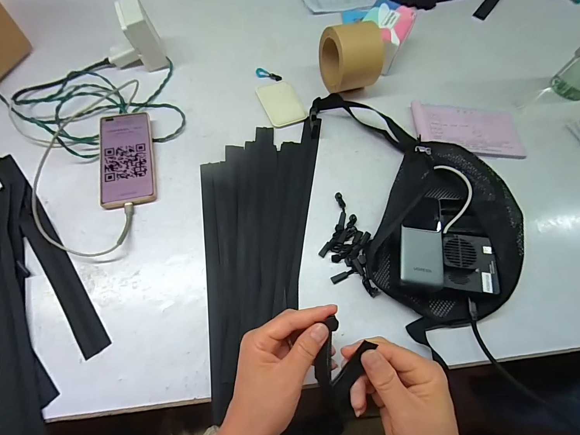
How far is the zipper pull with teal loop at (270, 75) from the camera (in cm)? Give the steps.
Edges: (256, 69), (281, 80)
True size ~ 5.6 cm
Apparent size = sqrt((281 - 256)**2 + (80 - 69)**2) = 27 px
Focal length ~ 280 px
Distance from the camera = focal length * true size / apparent size = 280 * 5.6 / 27 = 58.1 cm
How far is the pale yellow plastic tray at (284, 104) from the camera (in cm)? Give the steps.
Edges: (271, 84), (291, 124)
True size ~ 8.5 cm
Apparent size = sqrt((291 - 271)**2 + (124 - 84)**2) = 45 px
Distance from the camera = focal length * true size / apparent size = 280 * 8.5 / 45 = 52.9 cm
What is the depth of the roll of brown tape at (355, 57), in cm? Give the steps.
Edges: (351, 23), (351, 90)
True size ~ 12.0 cm
Apparent size = 90 - 23 = 67 px
Distance from the camera = focal length * true size / apparent size = 280 * 12.0 / 67 = 50.1 cm
